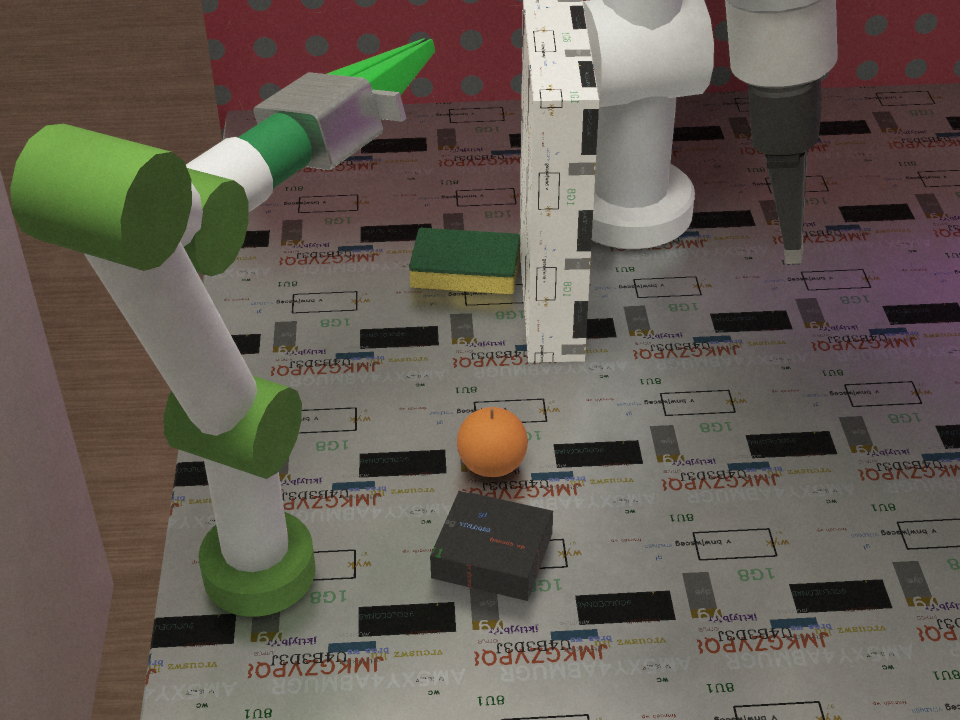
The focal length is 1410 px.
1. which one closer to camera, the box at (492, 545) or the spot at (300, 367)? Tell me briefly.
The box at (492, 545), I think.
2. Work out how far the sponge at (465, 261) is from the camera's viewpoint. Give it in centimetres. Answer in a sentence.
That's 140 centimetres.
3. Say the depth of the spot at (623, 184). Give it in centimetres. Tell me briefly.
Depth: 144 centimetres.
4. Let me know whether the spot at (351, 313) is farther from the camera than 200 centimetres. Return a boolean.
False
5. What depth does the camera see the spot at (235, 590) at? Give it in centimetres. Tell me briefly.
108 centimetres, roughly.
6. Tell me the distance between the camera and the spot at (297, 241). Give it in centimetres. Tell me briefly.
148 centimetres or so.
